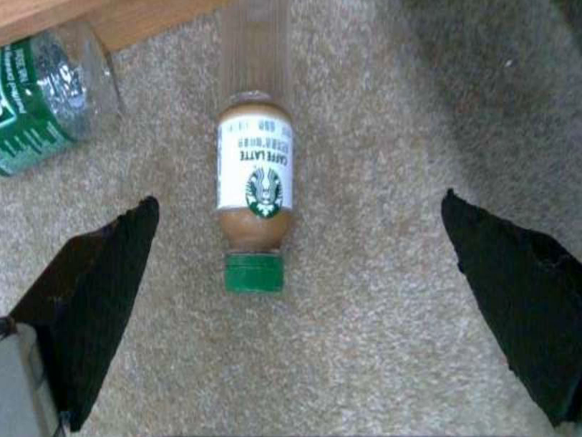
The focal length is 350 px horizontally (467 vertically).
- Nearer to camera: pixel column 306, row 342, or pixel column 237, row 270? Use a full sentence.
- Comparing pixel column 306, row 342 and pixel column 237, row 270, the smaller distance from the camera belongs to pixel column 237, row 270.
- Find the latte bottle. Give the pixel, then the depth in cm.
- column 254, row 188, 21.9cm
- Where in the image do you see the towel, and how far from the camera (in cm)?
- I don't see any towel in this image.
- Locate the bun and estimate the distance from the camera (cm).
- The camera can't see the bun from here.
